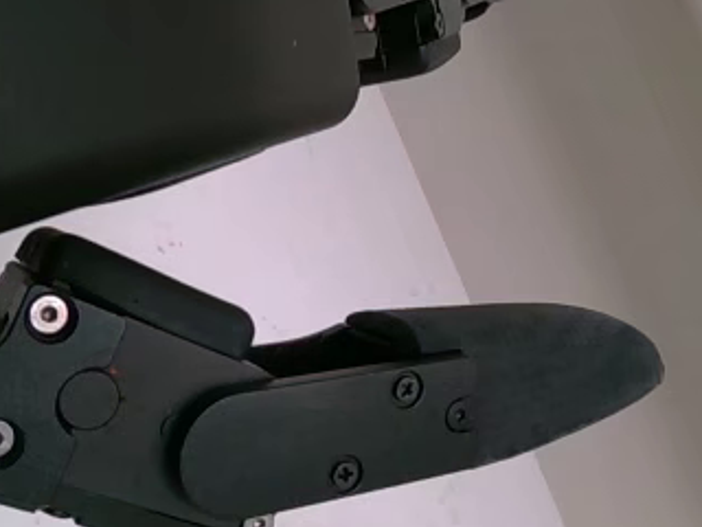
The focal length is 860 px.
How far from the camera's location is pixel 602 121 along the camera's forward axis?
0.441 m

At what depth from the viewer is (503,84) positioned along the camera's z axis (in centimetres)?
44.7

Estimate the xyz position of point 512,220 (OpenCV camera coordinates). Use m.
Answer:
(0.082, -0.022, 0.453)

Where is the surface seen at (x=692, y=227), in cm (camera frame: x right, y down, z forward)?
(16.6, -1.7, 43.5)

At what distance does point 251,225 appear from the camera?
0.313 m

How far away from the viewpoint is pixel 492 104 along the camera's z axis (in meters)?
0.449

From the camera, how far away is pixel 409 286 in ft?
1.322

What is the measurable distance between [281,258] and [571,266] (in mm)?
189

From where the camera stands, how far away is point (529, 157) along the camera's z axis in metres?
0.449

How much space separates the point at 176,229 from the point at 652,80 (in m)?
0.266

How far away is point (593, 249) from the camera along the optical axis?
0.448 metres

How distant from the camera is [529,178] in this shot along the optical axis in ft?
1.478

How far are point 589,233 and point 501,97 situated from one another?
0.082 metres

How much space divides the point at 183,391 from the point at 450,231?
380 millimetres

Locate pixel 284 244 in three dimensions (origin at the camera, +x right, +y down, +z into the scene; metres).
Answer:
(-0.026, -0.007, 0.327)

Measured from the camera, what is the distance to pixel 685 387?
1.447 ft
